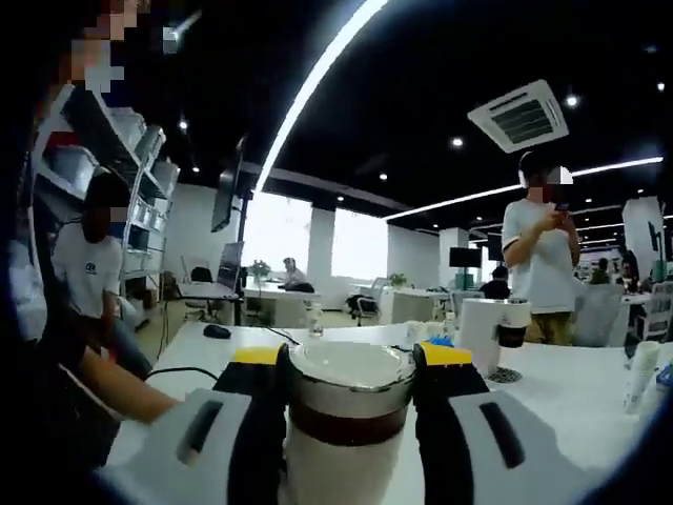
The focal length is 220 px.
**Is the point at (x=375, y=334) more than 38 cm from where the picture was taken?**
Yes.

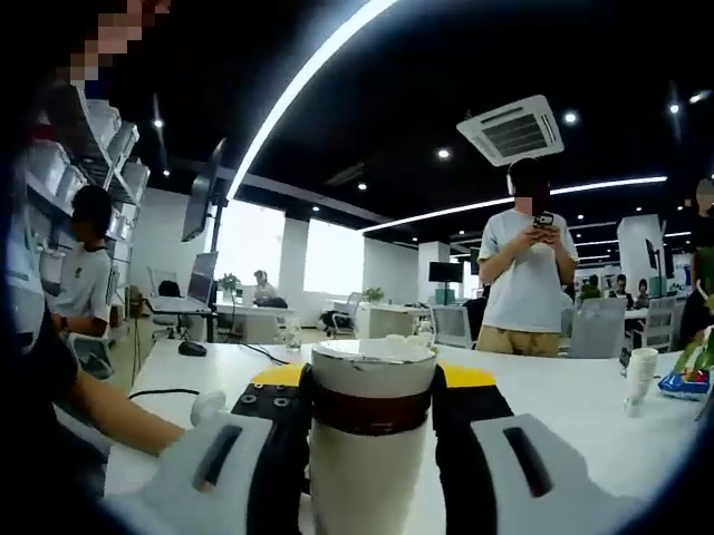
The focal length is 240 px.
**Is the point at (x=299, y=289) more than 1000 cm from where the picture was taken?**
No.

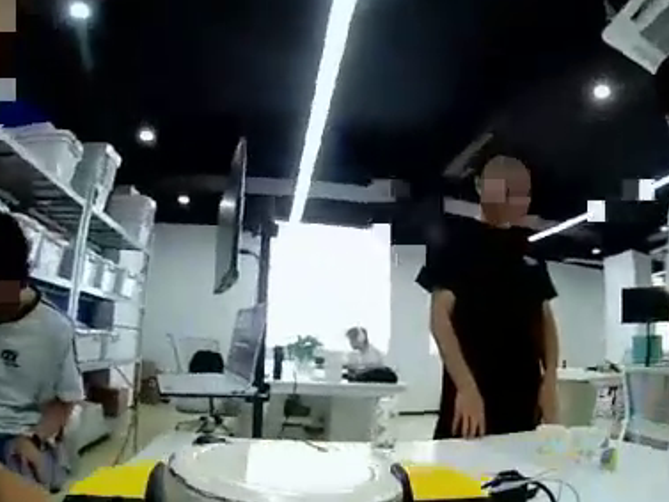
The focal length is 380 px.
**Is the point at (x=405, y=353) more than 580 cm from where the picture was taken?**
No.

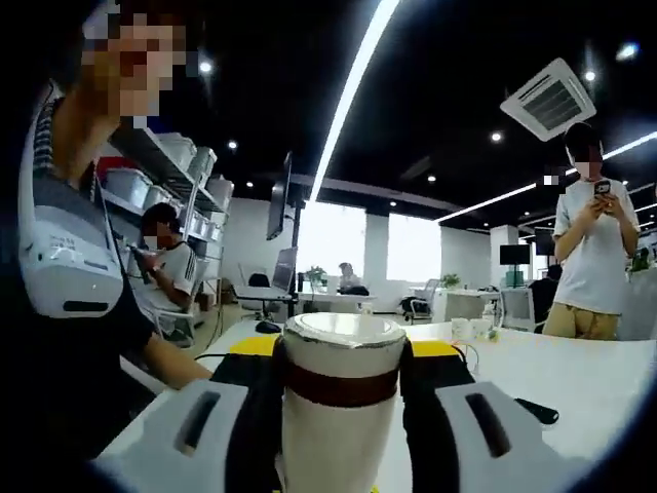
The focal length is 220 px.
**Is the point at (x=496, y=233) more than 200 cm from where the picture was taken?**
Yes.

